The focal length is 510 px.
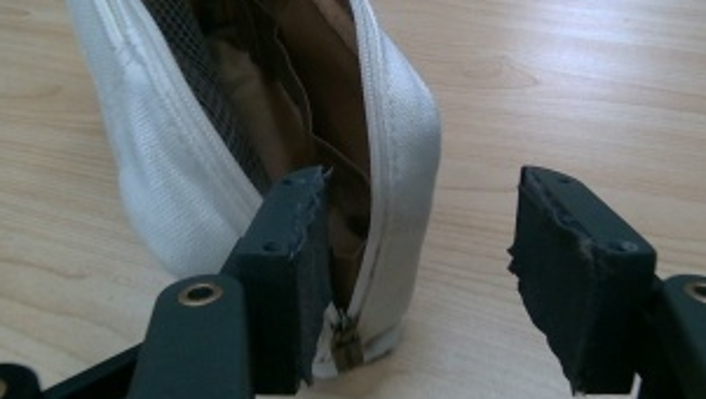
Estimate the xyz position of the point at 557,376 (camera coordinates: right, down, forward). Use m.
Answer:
(0.069, 0.060, 0.172)

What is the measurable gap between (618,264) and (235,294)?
0.052 metres

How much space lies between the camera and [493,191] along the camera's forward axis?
218mm

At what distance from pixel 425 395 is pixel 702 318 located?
0.410 feet

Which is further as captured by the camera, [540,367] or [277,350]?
[540,367]

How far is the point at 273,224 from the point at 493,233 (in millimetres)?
146

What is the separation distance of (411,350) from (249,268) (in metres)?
0.126

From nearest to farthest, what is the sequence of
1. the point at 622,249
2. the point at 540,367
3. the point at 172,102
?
the point at 622,249
the point at 172,102
the point at 540,367

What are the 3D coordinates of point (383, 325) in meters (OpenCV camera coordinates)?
(0.010, 0.038, 0.157)

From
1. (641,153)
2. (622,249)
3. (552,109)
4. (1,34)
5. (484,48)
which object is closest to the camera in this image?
(622,249)

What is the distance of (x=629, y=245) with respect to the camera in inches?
2.76

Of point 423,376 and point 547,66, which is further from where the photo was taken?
point 547,66

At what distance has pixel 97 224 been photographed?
233mm

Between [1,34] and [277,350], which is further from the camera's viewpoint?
[1,34]

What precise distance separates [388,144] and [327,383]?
0.374ft

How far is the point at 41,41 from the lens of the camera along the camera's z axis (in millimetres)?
324

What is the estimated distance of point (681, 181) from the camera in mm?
209

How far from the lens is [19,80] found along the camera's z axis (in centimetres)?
30.2

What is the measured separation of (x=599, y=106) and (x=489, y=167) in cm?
6.7

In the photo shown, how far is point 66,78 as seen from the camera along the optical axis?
0.298 meters

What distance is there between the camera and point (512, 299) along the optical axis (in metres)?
0.189

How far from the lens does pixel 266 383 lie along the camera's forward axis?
76 millimetres

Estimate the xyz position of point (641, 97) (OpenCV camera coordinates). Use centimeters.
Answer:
(14.1, -5.0, 23.9)
